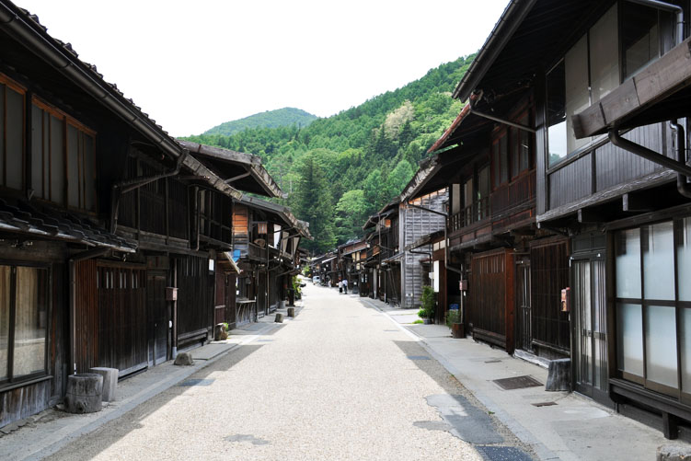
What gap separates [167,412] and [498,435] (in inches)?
203

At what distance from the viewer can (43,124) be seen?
387 inches

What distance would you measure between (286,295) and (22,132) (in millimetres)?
42166

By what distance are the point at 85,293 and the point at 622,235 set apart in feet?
30.0

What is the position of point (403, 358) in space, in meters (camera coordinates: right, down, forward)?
(1.62, 3.57, 17.03)

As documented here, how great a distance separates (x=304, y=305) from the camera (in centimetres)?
5202

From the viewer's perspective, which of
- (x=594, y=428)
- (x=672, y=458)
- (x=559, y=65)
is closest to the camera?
(x=672, y=458)

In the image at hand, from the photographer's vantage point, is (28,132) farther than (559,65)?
No

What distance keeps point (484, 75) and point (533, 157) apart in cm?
327

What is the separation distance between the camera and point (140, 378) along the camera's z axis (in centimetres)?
1327

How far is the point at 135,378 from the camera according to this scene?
13.2 meters

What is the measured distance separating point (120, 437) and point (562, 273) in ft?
29.3

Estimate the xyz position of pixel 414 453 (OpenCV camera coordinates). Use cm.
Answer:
(82, 265, 725)

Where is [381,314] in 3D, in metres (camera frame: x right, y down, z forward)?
(2.29, 5.34, 38.85)

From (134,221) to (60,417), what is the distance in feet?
17.2

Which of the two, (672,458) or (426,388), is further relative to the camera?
(426,388)

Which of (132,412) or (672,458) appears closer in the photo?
(672,458)

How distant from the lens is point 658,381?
326 inches

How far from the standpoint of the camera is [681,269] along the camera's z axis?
7.73 metres

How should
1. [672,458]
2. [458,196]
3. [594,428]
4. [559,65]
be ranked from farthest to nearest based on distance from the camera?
[458,196] → [559,65] → [594,428] → [672,458]

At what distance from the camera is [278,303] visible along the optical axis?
46231 millimetres

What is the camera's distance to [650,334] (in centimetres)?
852

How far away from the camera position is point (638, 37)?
8389 mm
